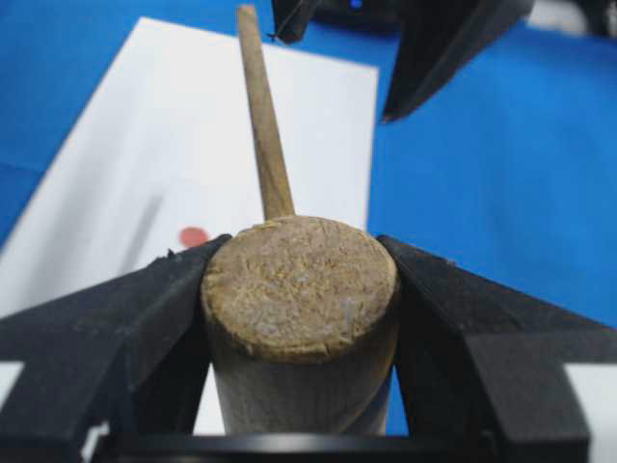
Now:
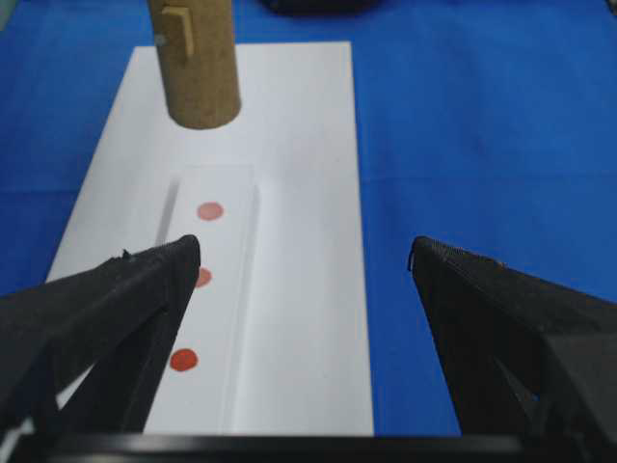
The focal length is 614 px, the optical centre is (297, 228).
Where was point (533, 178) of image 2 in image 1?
[549, 274]
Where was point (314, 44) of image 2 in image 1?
[339, 64]
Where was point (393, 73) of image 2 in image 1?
[418, 118]
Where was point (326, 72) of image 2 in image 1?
[347, 99]
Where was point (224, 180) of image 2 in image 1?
[214, 204]
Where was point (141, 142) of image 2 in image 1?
[128, 133]
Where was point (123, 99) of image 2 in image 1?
[118, 78]
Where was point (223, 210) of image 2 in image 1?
hidden
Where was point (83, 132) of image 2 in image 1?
[64, 105]
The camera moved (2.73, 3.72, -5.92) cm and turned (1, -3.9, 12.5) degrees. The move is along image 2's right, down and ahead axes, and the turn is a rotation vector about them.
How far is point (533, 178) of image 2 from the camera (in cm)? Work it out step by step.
Same point in image 1: (549, 274)
Lens distortion: small
With the camera's turn undone = (549, 274) rotated by (-1, 3.9, -12.5) degrees = (605, 224)
Parallax in x = 605 - 533 = 72 px
Pixels from centre = 605 - 297 = 308 px
Depth = (focal length * move right - pixels from centre * move ahead) / parallax = (614 * 2.73 - 308 * (-5.92)) / 72 = (1676.22 - (-1823.36)) / 72 = 3499.58 / 72 = 48.6 cm
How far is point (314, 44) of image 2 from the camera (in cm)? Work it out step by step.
Same point in image 1: (339, 64)
Lens distortion: small
With the camera's turn undone = (339, 64) rotated by (-1, 3.9, -12.5) degrees = (345, 65)
Parallax in x = 345 - 314 = 31 px
Pixels from centre = 345 - 297 = 48 px
Depth = (focal length * move right - pixels from centre * move ahead) / parallax = (614 * 2.73 - 48 * (-5.92)) / 31 = (1676.22 - (-284.16)) / 31 = 1960.38 / 31 = 63.2 cm
